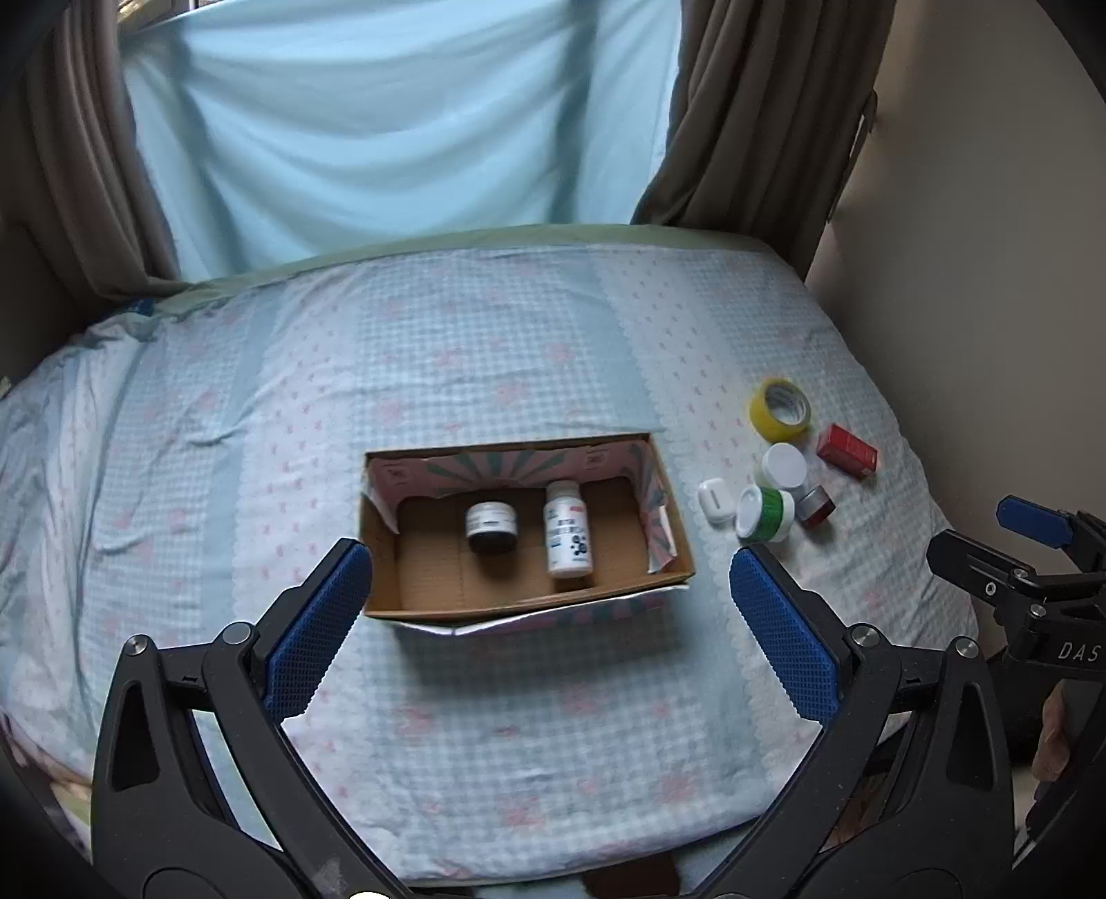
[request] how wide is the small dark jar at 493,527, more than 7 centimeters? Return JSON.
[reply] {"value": false}
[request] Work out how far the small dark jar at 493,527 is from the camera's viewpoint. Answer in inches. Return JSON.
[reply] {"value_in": 17.0}
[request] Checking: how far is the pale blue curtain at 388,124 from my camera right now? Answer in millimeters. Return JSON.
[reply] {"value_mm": 715}
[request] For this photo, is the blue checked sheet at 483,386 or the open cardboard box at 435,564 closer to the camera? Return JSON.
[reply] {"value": "open cardboard box"}
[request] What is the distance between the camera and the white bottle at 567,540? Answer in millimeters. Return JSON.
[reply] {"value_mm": 436}
